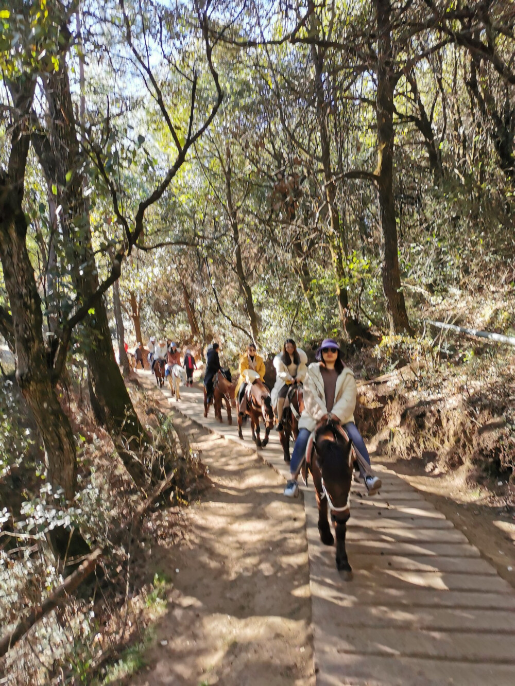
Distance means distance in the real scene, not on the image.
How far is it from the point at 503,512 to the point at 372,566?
2352 millimetres

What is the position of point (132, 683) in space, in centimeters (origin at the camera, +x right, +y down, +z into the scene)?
(-110, 300, 368)

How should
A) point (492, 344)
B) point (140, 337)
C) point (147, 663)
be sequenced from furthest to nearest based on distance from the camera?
point (140, 337) → point (492, 344) → point (147, 663)

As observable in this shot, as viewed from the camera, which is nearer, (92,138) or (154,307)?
(92,138)

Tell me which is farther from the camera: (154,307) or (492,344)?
(154,307)

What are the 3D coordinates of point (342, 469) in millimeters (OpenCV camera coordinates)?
(805, 1199, 3982)

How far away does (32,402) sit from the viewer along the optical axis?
5.18 m

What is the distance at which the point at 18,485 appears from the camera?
32.8 ft

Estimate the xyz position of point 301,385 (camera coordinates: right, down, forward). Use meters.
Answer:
(0.69, 0.67, 6.59)

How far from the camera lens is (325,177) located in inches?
420

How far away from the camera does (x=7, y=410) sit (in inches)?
319

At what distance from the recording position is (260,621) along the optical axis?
398cm

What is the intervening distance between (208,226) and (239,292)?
303 cm

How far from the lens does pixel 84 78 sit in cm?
723

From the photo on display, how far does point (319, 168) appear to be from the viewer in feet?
40.6

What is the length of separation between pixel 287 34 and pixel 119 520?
9635 mm

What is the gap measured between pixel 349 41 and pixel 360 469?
23.2 ft

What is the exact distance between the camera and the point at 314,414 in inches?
178

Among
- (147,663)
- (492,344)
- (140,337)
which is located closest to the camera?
(147,663)

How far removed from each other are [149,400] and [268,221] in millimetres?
6355

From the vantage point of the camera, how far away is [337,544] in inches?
164

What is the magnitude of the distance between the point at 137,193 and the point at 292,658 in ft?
39.1

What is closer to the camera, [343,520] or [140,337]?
[343,520]
